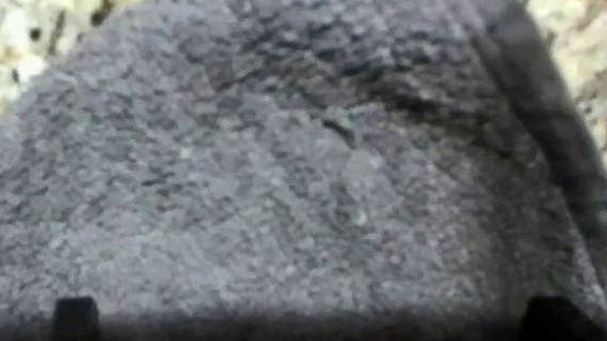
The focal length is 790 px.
Depth estimate for pixel column 483, row 19, please.
Answer:
15.6 cm
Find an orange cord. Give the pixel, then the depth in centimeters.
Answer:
not in the image
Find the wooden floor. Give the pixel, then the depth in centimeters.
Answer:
wooden floor not found
Estimate how far from the lens the grey towel located at column 248, row 175 is.
Answer:
15.8 cm
